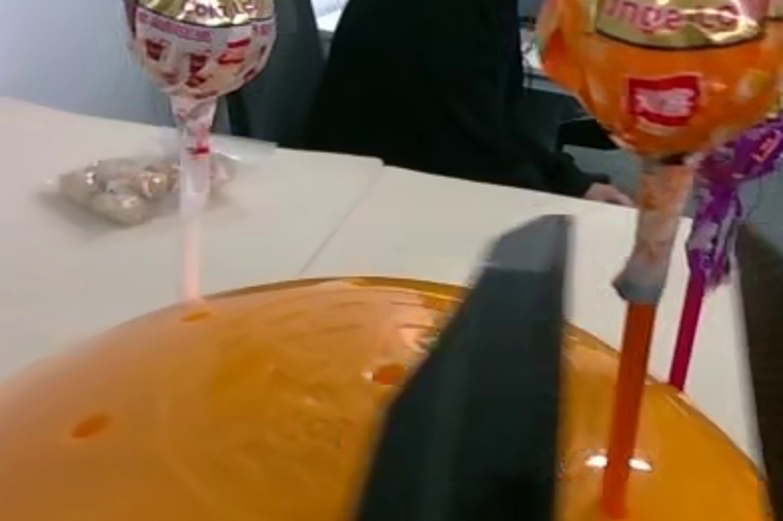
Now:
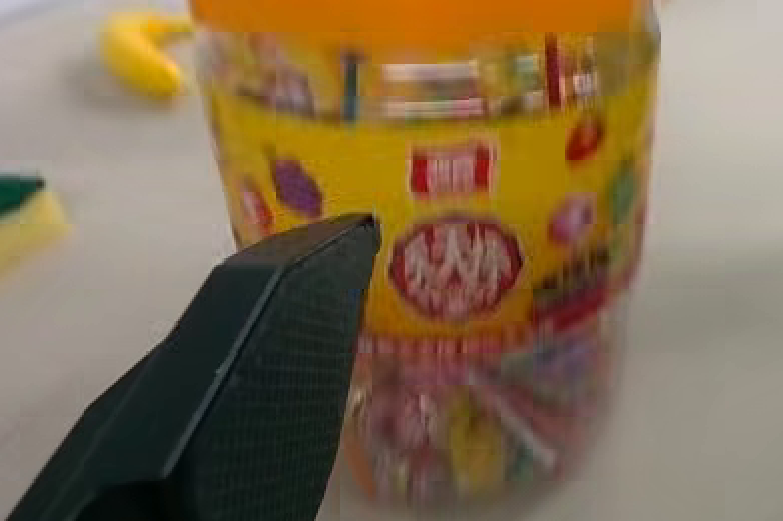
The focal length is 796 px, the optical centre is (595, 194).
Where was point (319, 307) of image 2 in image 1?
on the gripper
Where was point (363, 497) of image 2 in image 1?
out of view
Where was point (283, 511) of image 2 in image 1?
on the gripper
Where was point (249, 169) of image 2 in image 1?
out of view
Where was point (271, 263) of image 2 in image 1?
on the gripper
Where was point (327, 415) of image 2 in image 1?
on the gripper
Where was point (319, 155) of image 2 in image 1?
out of view
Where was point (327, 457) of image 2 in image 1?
on the gripper
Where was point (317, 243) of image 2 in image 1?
on the gripper
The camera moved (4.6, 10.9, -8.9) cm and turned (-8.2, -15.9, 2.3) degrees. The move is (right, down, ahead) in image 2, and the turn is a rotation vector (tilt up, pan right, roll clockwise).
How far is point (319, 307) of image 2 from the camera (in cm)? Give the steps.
Match in image 1: it moves with the camera, so can't triangulate
Depth ≈ 7.9 cm
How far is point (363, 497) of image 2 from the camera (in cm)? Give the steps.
Match in image 1: out of view, so can't triangulate
Depth ≈ 26.8 cm
